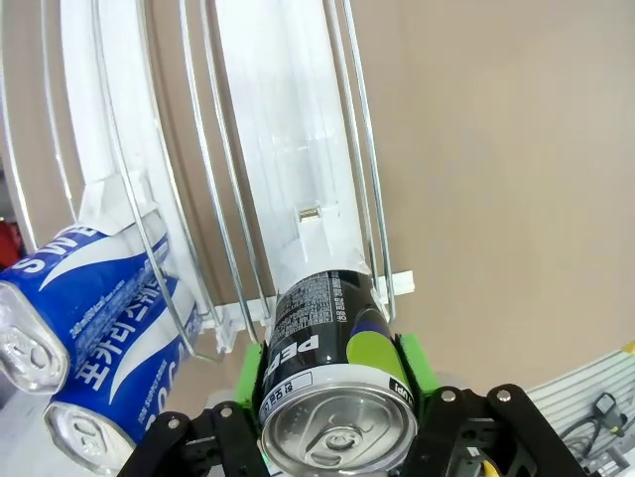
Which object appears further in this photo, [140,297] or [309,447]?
[140,297]

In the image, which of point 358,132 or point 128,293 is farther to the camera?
point 358,132

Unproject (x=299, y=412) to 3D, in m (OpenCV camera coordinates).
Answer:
(-0.008, 0.049, 0.106)

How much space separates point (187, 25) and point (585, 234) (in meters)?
0.350

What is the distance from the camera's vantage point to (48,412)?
113mm

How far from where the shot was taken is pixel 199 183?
0.220m

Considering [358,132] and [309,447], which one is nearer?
[309,447]

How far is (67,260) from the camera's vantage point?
12.6 cm

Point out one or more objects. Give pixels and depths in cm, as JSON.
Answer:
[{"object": "Pepsi can", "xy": [327, 317], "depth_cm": 13.5}]

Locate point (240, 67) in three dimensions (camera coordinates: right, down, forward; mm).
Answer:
(-51, -115, 194)

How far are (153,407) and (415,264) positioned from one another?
0.637ft

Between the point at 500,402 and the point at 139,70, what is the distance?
10.04 inches

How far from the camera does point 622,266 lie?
0.275m

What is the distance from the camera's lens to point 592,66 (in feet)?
0.673

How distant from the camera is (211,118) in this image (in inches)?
8.12

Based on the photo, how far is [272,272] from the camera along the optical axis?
0.240m

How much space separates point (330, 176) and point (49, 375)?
0.188 m

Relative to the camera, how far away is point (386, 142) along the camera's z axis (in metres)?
0.223
